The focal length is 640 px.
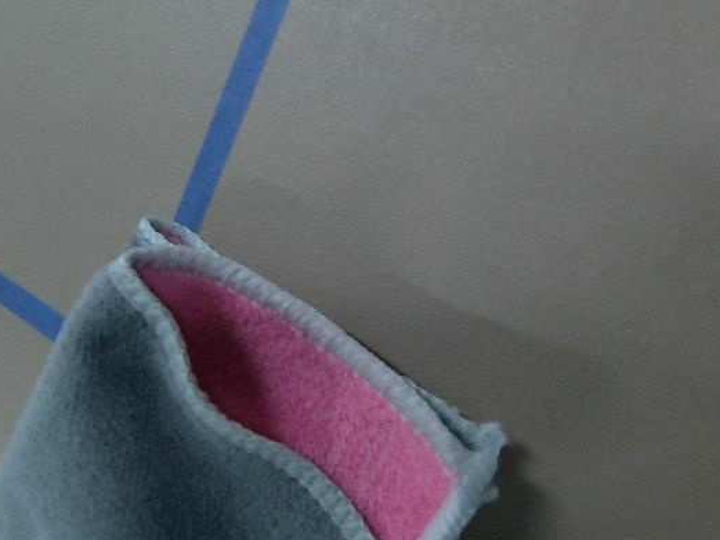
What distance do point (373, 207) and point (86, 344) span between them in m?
0.09

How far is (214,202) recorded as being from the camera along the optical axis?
0.19m

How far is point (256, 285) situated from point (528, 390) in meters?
0.07

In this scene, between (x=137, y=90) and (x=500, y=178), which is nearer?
(x=500, y=178)

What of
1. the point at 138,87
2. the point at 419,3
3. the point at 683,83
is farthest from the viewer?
the point at 138,87

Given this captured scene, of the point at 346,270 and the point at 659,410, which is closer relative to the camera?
the point at 659,410

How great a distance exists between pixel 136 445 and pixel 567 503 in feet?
0.36

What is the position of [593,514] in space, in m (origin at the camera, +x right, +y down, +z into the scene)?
(0.053, 0.056, 0.146)

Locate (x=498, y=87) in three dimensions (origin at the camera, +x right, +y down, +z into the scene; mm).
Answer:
(33, -44, 156)

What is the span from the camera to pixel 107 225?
0.20 metres

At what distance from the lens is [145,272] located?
172mm

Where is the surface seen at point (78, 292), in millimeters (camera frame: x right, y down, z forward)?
(-94, 7, 209)

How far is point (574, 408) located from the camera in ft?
0.49

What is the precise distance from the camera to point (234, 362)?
170 millimetres

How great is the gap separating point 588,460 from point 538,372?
2.2 cm

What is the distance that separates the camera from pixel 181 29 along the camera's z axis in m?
0.19

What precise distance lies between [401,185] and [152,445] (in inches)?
3.80

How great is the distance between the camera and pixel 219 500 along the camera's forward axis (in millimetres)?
166

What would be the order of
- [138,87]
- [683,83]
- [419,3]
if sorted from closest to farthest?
1. [683,83]
2. [419,3]
3. [138,87]

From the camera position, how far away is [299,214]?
0.18 m

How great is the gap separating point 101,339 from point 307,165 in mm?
73

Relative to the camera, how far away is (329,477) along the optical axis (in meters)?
0.16
